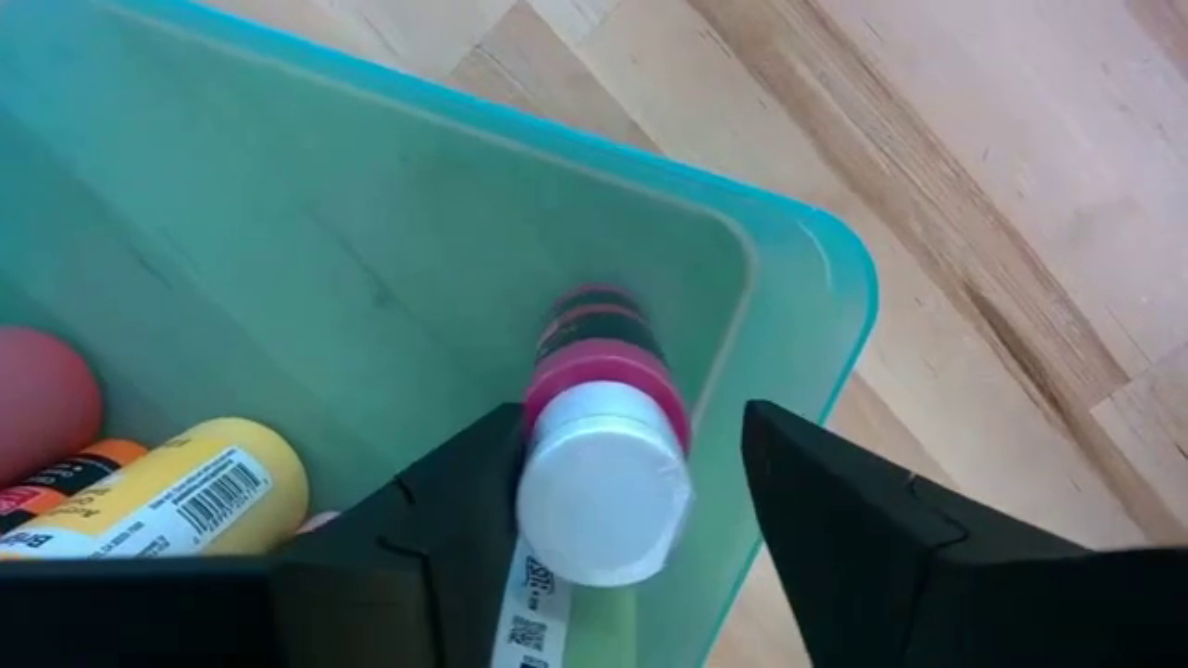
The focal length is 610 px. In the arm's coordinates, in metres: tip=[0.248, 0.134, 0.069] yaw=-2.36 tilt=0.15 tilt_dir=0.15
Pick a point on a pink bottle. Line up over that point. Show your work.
Pink bottle: at (598, 462)
Going straight down, the gripper lands at: (648, 429)
Error right in the picture ≈ -0.007 m
Error up in the picture ≈ 0.003 m
Picture right, in the arm's axes = (cos(yaw), sin(yaw)) = (cos(-2.36), sin(-2.36)) = (-0.710, -0.704)
Picture up, in the arm's axes = (-sin(yaw), cos(yaw)) = (0.704, -0.710)
Move = error right × picture right + error up × picture up = -0.007 × (-0.710, -0.704) + 0.003 × (0.704, -0.710) = (0.007, 0.003) m
New position = tip + move = (0.248, 0.134) + (0.007, 0.003) = (0.255, 0.137) m
Distance to move = √(0.007² + 0.003²) = 0.008 m
Lined up before the move (within 0.02 m)? 0.008 < 0.02, so yes
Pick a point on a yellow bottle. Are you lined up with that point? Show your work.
Yellow bottle: at (177, 492)
Going straight down, the gripper lands at: (648, 429)
Error right in the picture ≈ -0.123 m
Error up in the picture ≈ -0.039 m
Picture right, in the arm's axes = (cos(yaw), sin(yaw)) = (cos(-2.36), sin(-2.36)) = (-0.710, -0.704)
Picture up, in the arm's axes = (-sin(yaw), cos(yaw)) = (0.704, -0.710)
Move = error right × picture right + error up × picture up = -0.123 × (-0.710, -0.704) + (-0.039) × (0.704, -0.710) = (0.060, 0.114) m
New position = tip + move = (0.248, 0.134) + (0.060, 0.114) = (0.308, 0.248) m
Distance to move = √(0.060² + 0.114²) = 0.129 m
Lined up (within 0.02 m)? 0.129 ≥ 0.02, so no
